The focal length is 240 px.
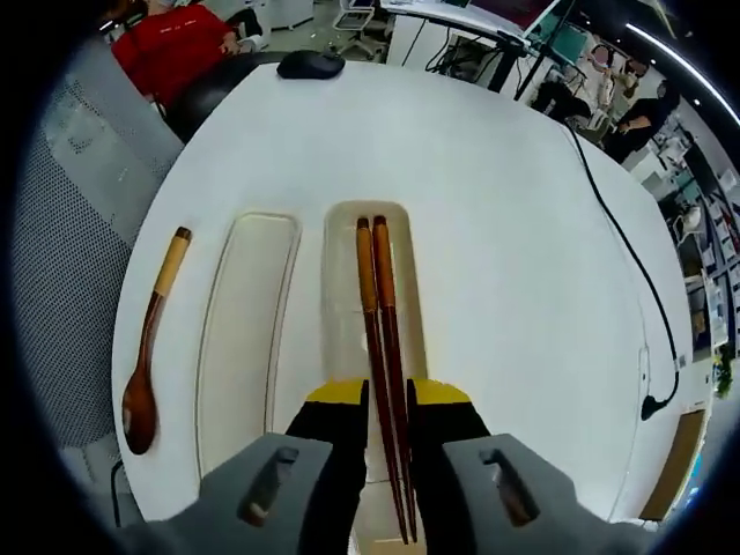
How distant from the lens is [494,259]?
0.179m

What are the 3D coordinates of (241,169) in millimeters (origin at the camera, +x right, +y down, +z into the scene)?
(-125, -90, 178)

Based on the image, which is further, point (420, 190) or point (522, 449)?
point (420, 190)

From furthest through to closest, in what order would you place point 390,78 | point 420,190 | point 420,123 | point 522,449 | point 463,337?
point 390,78 → point 420,123 → point 420,190 → point 463,337 → point 522,449

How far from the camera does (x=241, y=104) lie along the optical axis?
218 mm

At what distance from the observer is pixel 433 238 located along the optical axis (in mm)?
177

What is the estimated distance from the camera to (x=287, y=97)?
228 millimetres

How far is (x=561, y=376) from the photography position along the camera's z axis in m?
0.150

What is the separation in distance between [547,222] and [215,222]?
0.305m

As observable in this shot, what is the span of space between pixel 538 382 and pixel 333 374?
0.496ft

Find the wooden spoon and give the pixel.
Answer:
(139, 409)

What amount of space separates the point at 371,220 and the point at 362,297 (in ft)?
0.194

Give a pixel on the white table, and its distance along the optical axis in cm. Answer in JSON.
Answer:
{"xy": [509, 230], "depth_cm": 19.3}

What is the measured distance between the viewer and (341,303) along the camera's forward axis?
0.146 meters

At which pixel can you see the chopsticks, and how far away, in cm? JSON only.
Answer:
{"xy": [378, 337], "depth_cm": 13.8}

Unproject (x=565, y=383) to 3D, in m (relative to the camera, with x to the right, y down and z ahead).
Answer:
(0.157, 0.096, 0.148)

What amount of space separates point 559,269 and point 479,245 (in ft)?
0.307

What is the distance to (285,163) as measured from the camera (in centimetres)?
18.5

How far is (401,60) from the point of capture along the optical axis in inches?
54.49

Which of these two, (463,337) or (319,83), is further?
(319,83)
